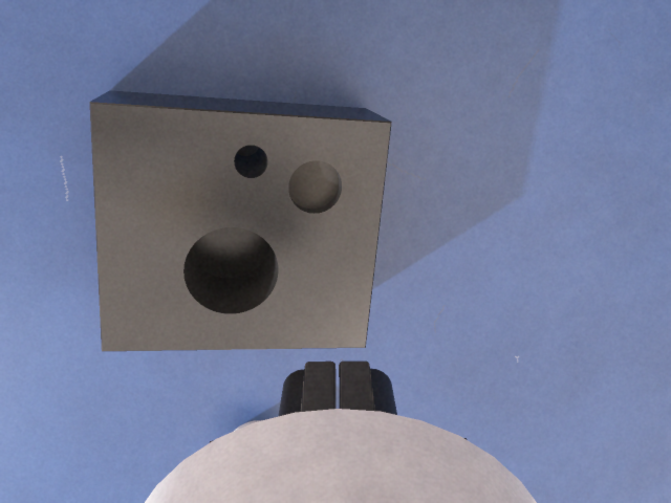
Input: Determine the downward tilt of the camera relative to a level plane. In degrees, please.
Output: 67 degrees
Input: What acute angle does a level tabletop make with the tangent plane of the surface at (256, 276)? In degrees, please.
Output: 89 degrees
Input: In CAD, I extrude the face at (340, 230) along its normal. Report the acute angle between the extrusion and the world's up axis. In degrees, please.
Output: 0 degrees
